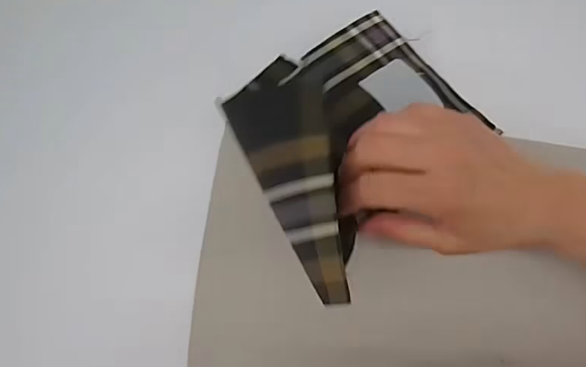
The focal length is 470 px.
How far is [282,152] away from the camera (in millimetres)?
281

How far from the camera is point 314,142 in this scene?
0.270 m

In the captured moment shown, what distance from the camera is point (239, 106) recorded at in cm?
31.0

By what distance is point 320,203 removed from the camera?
259mm

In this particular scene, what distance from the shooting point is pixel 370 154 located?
26.5cm

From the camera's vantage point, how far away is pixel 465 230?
0.256 metres

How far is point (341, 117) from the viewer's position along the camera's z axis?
33.5 cm
